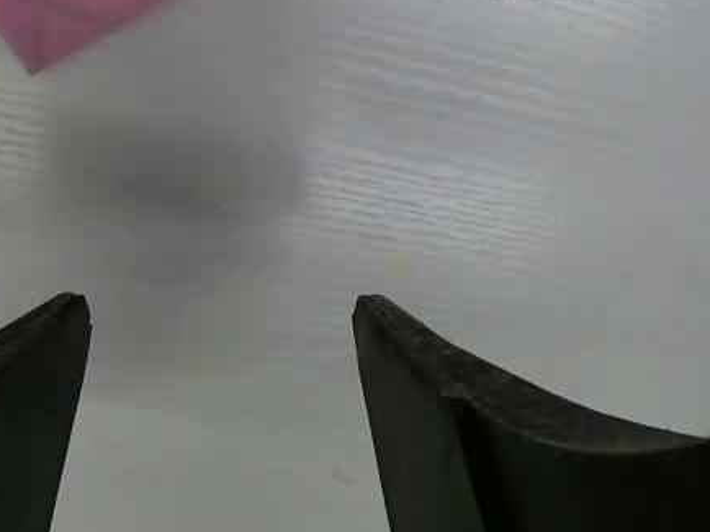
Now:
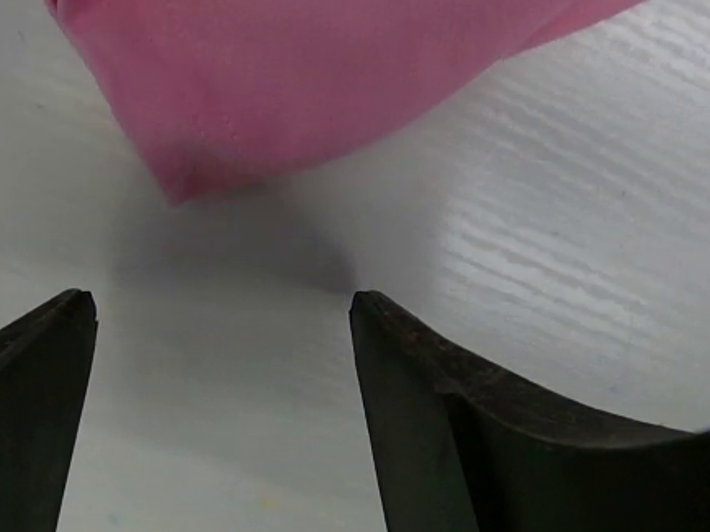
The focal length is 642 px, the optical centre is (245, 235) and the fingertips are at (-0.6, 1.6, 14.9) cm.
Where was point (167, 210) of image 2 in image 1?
[33, 88]
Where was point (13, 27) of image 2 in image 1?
out of view
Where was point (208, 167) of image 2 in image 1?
[57, 30]
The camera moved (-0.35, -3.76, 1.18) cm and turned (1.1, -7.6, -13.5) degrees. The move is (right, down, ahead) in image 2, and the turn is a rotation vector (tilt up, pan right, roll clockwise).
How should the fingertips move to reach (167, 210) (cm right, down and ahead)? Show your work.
In image 1: (33, 88)
Lens distortion: small
Without the rotation = (33, 88) rotated by (-1.1, 7.6, 13.5) degrees = (161, 71)
Disparity in y = 71 - 210 = -139 px
Pixels from centre = 71 - 235 = -164 px
Depth = (focal length · move down - pixels from centre · move ahead) / disparity = (642 · (-3.76) - (-164) · 1.18) / (-139) = (-2413.92 - (-193.52)) / (-139) = -2220.4 / (-139) = 16.0 cm
Right of the camera = (x - centre x) · depth / focal length = (167 - 245) · 16.0 / 642 = -1.9 cm
Down from the camera = (y - centre y) · depth / focal length = (210 - 235) · 16.0 / 642 = -0.6 cm
Offset = (right, down, depth) - fingertips = (-1.9, -0.6, 16.0) - (-0.6, 1.6, 14.9) = (-1.3, -2.2, 1.1) cm
Between the fingers? no
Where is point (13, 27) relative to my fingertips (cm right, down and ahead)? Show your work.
In image 1: out of view, so can't triangulate
Depth by eye ≈ 13.7 cm
Right of the camera = (x - centre x) · depth / focal length = (13 - 245) · 13.7 / 642 = -5.0 cm
Down from the camera = (y - centre y) · depth / focal length = (27 - 235) · 13.7 / 642 = -4.4 cm
Offset = (right, down, depth) - fingertips = (-5.0, -4.4, 13.7) - (-0.6, 1.6, 14.9) = (-4.4, -6.0, -1.2) cm
Between the fingers? no
